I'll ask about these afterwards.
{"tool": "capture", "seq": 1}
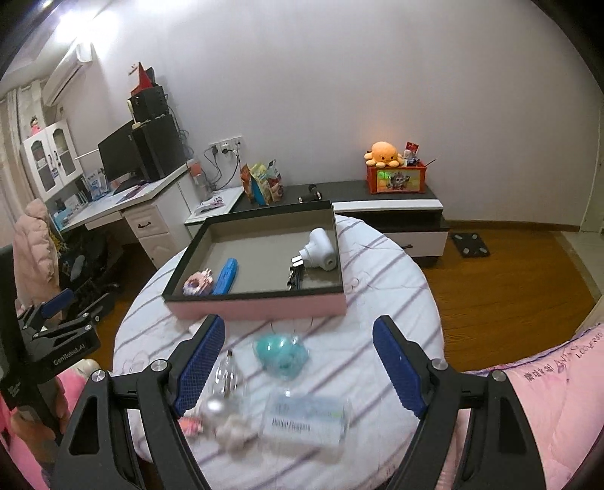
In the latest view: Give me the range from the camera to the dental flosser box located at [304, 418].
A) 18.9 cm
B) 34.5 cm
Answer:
A)
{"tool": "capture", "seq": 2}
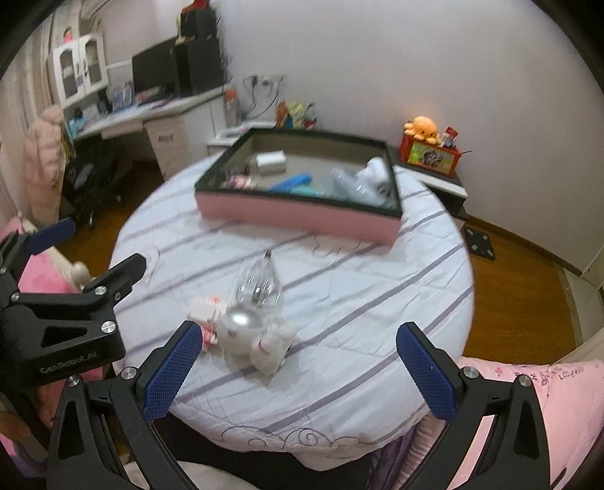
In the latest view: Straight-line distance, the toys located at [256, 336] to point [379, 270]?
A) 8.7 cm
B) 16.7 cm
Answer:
B)
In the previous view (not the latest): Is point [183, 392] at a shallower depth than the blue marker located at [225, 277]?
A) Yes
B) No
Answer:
A)
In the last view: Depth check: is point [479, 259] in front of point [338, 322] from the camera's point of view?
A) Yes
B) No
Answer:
B)
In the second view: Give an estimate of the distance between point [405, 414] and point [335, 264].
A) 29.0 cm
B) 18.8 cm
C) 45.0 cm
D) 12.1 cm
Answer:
B)
